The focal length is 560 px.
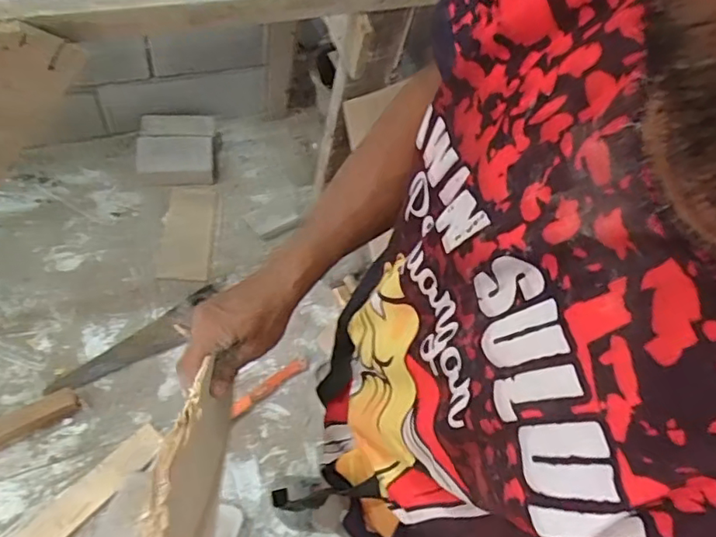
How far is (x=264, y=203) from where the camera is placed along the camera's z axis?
1.542m

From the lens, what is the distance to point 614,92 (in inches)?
8.00

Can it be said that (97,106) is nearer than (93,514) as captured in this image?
No

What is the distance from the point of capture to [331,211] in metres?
0.499

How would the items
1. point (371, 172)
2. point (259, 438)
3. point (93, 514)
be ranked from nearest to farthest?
point (371, 172) → point (93, 514) → point (259, 438)

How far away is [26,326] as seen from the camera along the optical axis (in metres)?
1.284

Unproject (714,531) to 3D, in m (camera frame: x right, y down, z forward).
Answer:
(0.108, 0.080, 0.171)

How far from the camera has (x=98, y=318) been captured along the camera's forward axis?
1337 millimetres

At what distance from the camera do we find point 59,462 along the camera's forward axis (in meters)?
1.167

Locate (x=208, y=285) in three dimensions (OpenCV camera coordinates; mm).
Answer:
(-364, 41, 1367)

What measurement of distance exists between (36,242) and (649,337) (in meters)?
1.474

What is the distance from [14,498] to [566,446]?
1.258 m

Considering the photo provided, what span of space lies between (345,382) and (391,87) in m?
0.790

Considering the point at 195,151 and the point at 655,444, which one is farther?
the point at 195,151

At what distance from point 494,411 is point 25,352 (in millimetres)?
1300

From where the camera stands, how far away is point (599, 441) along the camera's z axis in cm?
19.0

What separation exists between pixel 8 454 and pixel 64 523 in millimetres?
188

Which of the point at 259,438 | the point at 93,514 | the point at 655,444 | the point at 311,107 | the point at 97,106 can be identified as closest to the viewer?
the point at 655,444

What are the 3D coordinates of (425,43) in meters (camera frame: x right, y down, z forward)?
(0.132, -0.441, 1.100)

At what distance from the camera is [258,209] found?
1464 mm

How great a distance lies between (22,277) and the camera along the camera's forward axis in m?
1.331

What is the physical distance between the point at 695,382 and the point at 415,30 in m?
0.996

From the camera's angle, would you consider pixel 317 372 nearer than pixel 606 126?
No
